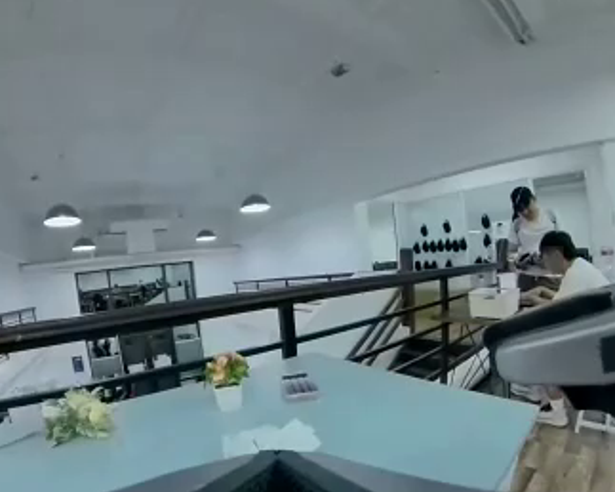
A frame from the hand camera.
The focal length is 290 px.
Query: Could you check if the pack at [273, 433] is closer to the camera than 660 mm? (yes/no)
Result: yes
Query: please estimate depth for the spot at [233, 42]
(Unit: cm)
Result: Maybe 281.3 cm.
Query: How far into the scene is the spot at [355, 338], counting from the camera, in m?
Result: The spot at [355, 338] sits about 3.391 m away.
